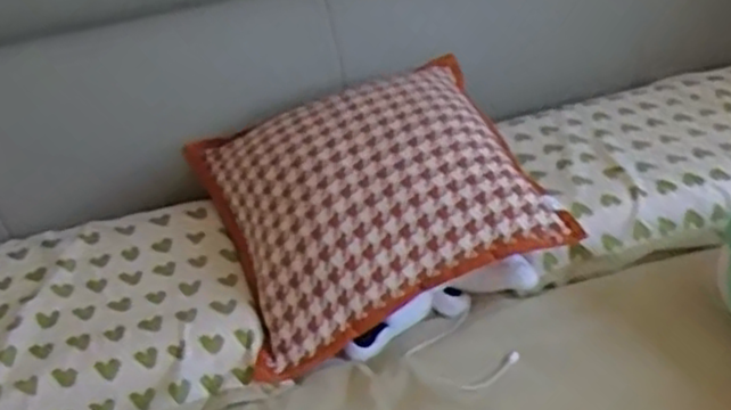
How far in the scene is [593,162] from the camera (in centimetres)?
125.8

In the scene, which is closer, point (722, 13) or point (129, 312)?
point (129, 312)

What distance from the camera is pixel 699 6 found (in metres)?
1.70

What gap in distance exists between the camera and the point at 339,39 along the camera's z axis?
1376 mm

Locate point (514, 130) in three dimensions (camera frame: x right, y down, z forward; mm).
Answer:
(240, -121, 1346)

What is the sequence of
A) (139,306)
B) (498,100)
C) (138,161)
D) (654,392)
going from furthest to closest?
(498,100) > (138,161) > (139,306) > (654,392)

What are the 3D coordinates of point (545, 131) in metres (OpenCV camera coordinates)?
(0.289, -0.117, 1.333)

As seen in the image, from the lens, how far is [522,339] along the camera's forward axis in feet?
3.38

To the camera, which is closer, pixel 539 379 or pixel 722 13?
pixel 539 379

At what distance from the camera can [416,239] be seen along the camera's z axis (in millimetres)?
1018

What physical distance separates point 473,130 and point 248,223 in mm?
331

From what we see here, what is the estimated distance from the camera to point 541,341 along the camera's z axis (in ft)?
3.38

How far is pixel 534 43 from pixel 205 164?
28.24 inches

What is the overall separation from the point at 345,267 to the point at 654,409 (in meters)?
0.39

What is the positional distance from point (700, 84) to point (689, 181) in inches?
11.39

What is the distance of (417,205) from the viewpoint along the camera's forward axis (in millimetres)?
1040

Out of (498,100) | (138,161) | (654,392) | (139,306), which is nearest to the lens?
(654,392)

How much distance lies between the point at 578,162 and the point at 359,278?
17.18 inches

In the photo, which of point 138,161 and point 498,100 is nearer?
point 138,161

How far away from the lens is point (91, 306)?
1.04 m

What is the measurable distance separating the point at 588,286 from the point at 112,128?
761 millimetres

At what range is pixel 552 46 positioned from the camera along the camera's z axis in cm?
161.7

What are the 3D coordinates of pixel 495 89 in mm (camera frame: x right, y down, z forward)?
(253, -224, 1617)
